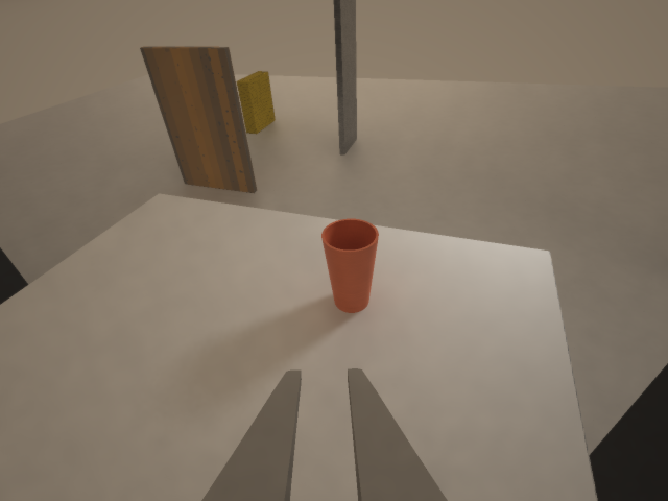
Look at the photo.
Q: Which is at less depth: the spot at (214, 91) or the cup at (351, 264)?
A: cup at (351, 264)
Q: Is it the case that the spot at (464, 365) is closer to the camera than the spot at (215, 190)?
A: Yes
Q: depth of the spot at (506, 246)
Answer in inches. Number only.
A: 23
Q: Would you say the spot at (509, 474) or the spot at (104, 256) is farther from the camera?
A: spot at (104, 256)
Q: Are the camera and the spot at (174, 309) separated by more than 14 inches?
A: Yes
